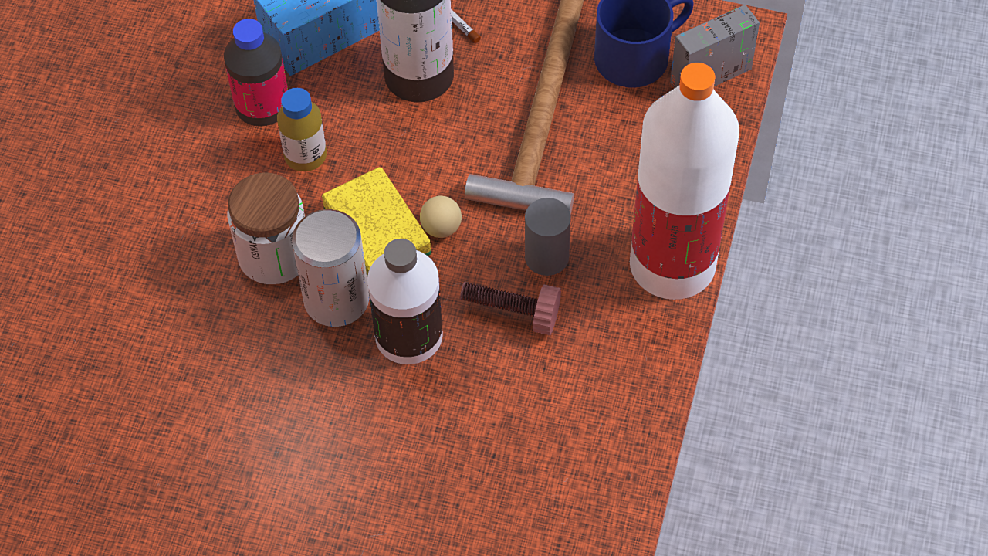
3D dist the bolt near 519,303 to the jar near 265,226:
0.9 feet.
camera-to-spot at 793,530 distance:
8.3 feet.
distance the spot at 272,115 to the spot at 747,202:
3.4 feet.
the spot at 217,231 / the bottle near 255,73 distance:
0.5 feet.
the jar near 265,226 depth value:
5.9 feet.
